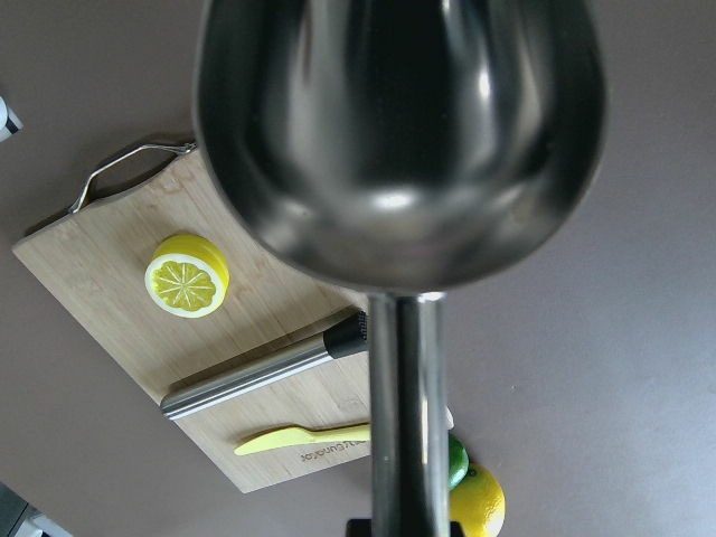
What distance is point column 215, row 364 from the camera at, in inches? 17.7 in.
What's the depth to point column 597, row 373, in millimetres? 466 mm.
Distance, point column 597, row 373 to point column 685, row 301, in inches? 3.7 in.
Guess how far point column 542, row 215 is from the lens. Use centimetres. 13.2 cm.
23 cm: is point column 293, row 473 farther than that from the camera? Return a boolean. True
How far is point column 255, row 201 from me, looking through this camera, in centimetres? 13.1 cm.
